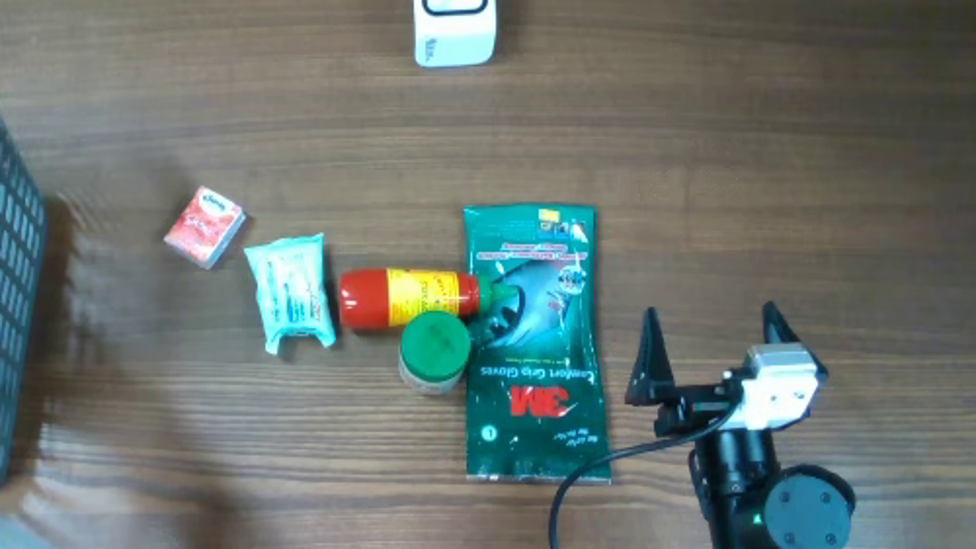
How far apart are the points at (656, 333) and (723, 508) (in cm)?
14.3
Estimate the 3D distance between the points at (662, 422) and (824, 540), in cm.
15.7
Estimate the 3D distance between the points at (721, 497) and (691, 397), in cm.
7.7
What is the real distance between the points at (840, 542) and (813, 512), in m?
0.024
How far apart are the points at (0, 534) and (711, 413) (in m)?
0.510
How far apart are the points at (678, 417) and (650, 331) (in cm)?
7.6
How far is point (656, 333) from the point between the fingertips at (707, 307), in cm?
6.0
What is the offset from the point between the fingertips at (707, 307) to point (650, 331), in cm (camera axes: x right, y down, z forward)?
-5.4, 1.9, -2.3
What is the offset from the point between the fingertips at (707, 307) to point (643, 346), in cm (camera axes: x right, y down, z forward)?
-5.4, 3.2, -0.3
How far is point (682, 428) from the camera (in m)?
0.713
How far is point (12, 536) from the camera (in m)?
0.591
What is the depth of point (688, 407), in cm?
67.6
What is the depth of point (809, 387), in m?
0.702
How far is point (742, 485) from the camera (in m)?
0.661
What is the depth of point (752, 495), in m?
0.613
